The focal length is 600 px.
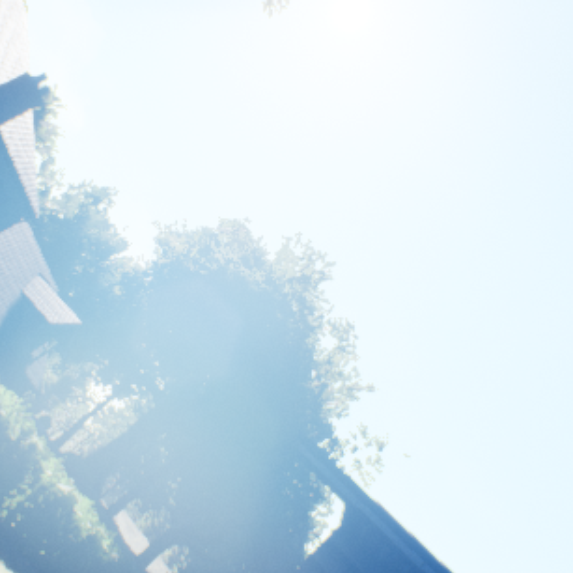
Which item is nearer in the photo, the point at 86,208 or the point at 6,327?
the point at 6,327

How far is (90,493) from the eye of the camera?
4017cm

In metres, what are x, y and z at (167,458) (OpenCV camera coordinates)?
(-14.34, 19.96, 69.49)

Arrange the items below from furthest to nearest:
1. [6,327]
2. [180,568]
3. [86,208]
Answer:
[86,208]
[180,568]
[6,327]

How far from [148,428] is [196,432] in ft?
15.7

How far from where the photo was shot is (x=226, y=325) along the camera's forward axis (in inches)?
1945

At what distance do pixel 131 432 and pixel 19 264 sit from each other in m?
33.2

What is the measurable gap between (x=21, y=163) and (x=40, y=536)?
1309cm

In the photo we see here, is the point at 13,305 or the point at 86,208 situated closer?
the point at 13,305

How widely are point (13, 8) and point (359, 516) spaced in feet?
76.7

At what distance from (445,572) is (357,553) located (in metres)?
1.47

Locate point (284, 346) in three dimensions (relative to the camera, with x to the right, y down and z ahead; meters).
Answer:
(-0.49, 5.12, 52.74)

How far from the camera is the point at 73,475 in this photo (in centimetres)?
3996

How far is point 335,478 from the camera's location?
551 centimetres

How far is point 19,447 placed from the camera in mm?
15032

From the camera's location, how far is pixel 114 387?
63109 millimetres

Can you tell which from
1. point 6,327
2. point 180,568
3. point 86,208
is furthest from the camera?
point 86,208

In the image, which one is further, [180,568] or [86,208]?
[86,208]

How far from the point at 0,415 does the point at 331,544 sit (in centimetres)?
1031

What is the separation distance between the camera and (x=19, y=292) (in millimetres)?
27511

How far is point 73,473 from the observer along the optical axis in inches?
1579

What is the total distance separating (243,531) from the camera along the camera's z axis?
190ft

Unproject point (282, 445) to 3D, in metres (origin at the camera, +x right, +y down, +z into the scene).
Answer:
(-0.66, 13.48, 52.02)
